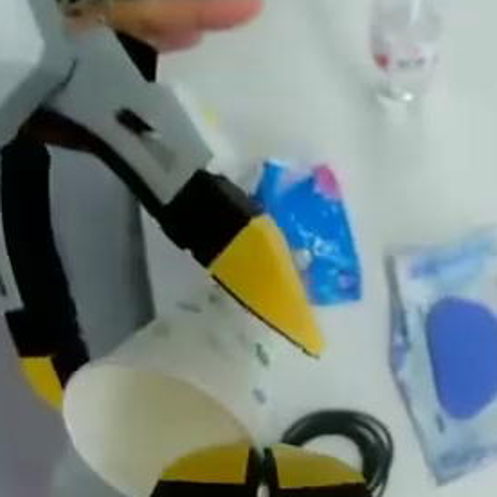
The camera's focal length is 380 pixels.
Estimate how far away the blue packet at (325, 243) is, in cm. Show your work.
Real size ≈ 13.8 cm
Edge pixels: (281, 162), (356, 300)
Apparent size = √((356 - 281)² + (300 - 162)²) = 157 px
Depth = focal length × real size / apparent size = 380 × 13.8 / 157 = 33.4 cm
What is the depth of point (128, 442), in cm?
12.1
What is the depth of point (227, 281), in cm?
11.8
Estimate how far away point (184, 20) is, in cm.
12.0
